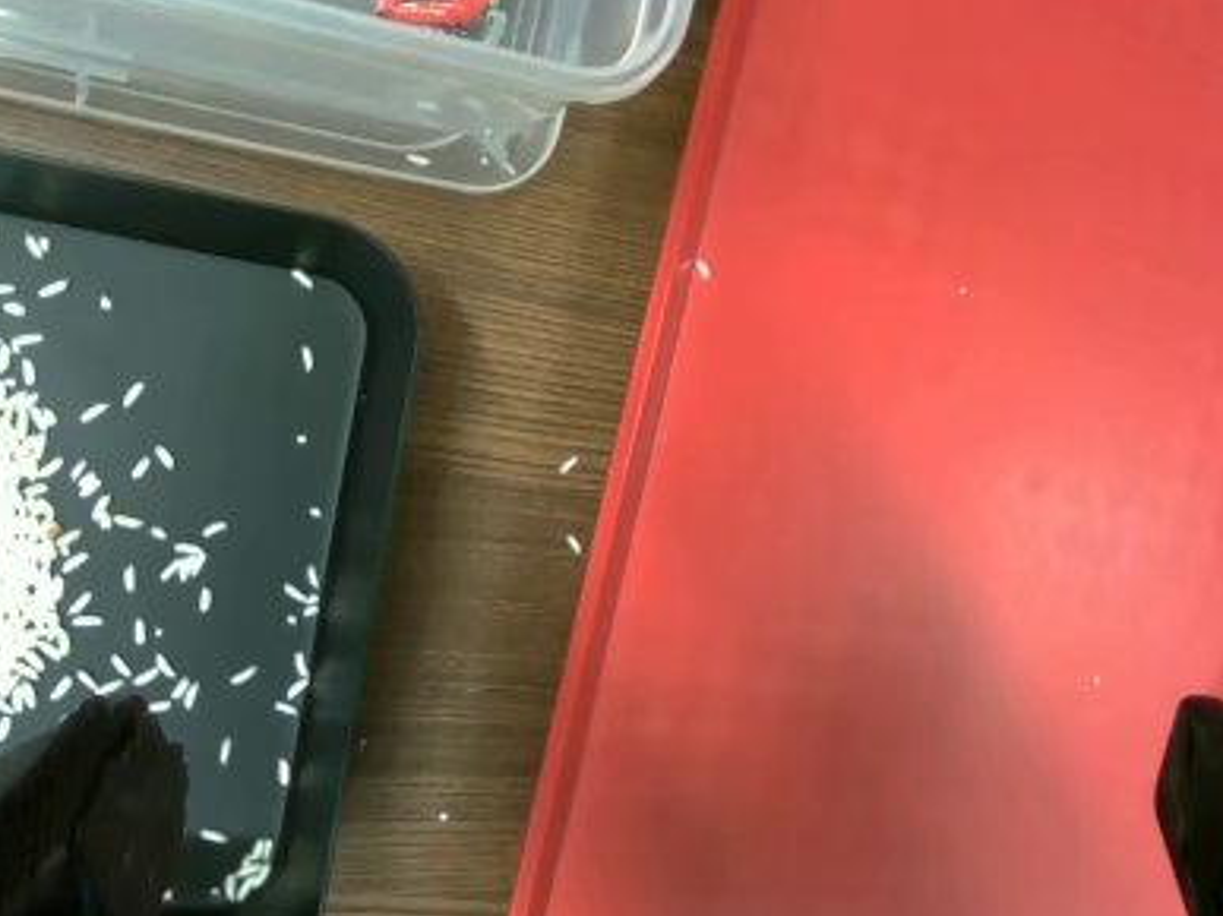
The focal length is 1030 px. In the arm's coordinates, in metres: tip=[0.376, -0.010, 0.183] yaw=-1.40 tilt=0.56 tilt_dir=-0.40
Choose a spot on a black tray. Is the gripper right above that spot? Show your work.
Black tray: at (342, 544)
Where the gripper would land: (436, 515)
Gap right in the picture: about -0.025 m
Gap up in the picture: about -0.007 m
Picture right, in the arm's axes = (cos(yaw), sin(yaw)) = (cos(-1.40), sin(-1.40)) = (0.170, -0.985)
Picture up, in the arm's axes = (-sin(yaw), cos(yaw)) = (0.985, 0.170)
Move = gap right * picture right + gap up * picture up = -0.025 * (0.170, -0.985) + (-0.007) * (0.985, 0.170) = (-0.011, 0.023) m
New position = tip + move = (0.376, -0.010) + (-0.011, 0.023) = (0.365, 0.013) m
Distance to move = sqrt((-0.011)^2 + 0.023^2) = 0.025 m
Lined up (within 0.02 m)? 0.025 >= 0.02, so no
